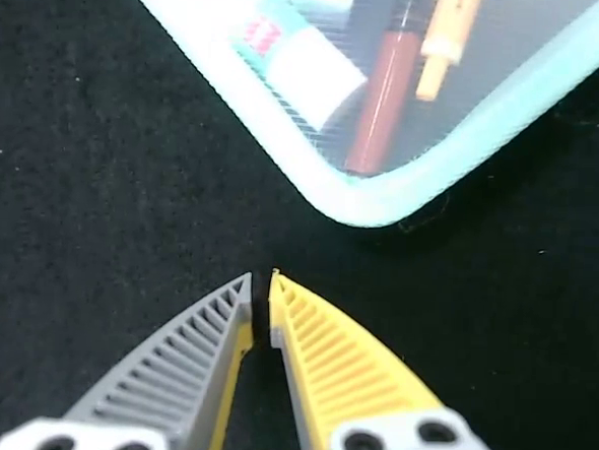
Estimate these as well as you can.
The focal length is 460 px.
(1) Straight-line distance, the white tube seen at x=307, y=68 to point x=120, y=53?
Solution: 0.067 meters.
(2) how far is the red pen seen at x=383, y=99 from point x=129, y=227 in real life
Solution: 0.093 meters.
(3) Tell me the distance from the viewpoint to point x=120, y=53.
Solution: 0.156 meters.
(4) Checking: how far is the white tube seen at x=307, y=68 from my camera right now?
Solution: 0.141 meters.
(5) So is the red pen seen at x=383, y=99 further from the camera than 0.06 meters, would you say? Yes or no?
Solution: Yes.
(6) How far off is point x=294, y=108 from whoever took this picture?
Solution: 0.140 meters.
(7) which one closer to camera, point x=386, y=285 or point x=73, y=435?
Solution: Point x=73, y=435.
